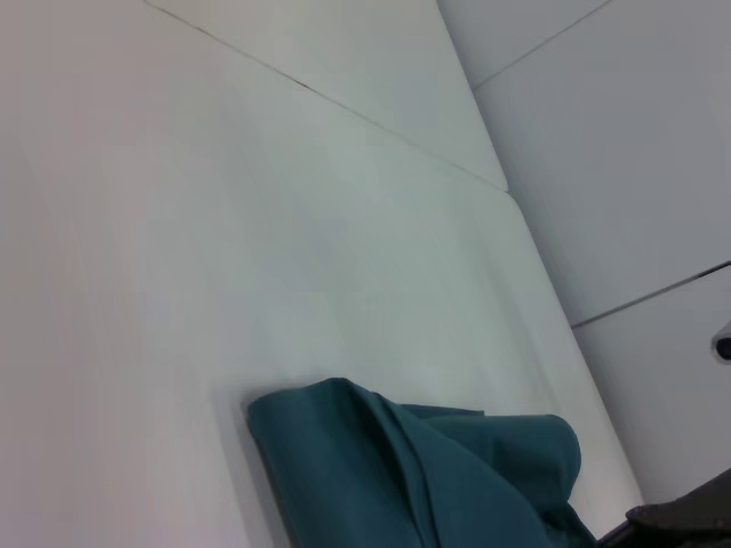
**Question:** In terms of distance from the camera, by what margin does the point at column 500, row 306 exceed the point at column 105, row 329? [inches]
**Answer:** 16.6 inches

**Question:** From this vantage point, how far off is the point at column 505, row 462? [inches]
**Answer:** 19.3 inches

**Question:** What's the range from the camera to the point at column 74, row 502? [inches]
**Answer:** 10.4 inches

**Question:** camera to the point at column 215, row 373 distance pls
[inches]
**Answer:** 13.9 inches

